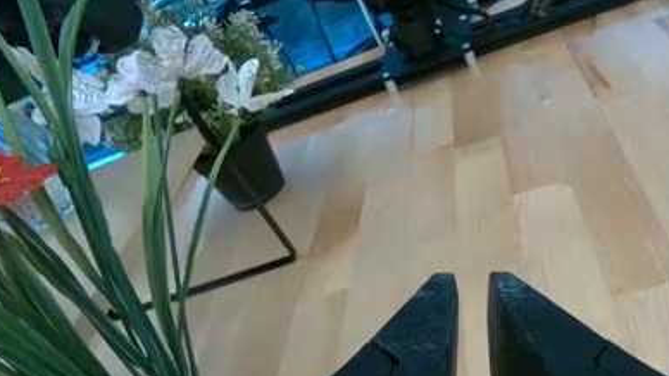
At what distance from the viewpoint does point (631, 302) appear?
1.025 ft

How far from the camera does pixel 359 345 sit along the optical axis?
0.398m

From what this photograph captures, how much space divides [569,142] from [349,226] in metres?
0.215

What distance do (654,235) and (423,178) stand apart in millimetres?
231

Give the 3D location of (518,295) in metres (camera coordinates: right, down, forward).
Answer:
(0.031, 0.018, 0.090)

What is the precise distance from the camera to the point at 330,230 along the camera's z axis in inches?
21.18

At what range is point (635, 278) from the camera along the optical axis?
324mm

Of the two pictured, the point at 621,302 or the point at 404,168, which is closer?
the point at 621,302

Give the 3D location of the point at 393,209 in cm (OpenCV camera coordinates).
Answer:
(5.6, 2.0, 51.5)

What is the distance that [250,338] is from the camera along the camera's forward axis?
46.2 centimetres

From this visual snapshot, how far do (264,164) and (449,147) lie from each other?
20.3 cm

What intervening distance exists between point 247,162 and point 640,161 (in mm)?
388

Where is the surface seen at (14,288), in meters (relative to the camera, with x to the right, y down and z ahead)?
(-0.103, 0.033, 0.198)

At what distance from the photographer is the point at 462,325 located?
36.5 centimetres

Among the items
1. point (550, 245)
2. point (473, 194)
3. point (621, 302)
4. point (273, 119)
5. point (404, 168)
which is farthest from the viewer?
point (273, 119)

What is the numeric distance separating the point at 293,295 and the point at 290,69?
22.8 centimetres

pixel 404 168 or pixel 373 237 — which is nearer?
pixel 373 237

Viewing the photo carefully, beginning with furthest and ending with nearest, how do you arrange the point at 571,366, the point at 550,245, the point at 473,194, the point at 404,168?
1. the point at 404,168
2. the point at 473,194
3. the point at 550,245
4. the point at 571,366

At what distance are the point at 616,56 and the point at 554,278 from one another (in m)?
0.313

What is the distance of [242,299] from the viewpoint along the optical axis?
0.513m

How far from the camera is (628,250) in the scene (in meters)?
0.343

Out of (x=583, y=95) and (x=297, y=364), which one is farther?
(x=583, y=95)

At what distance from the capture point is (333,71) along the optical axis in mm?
837
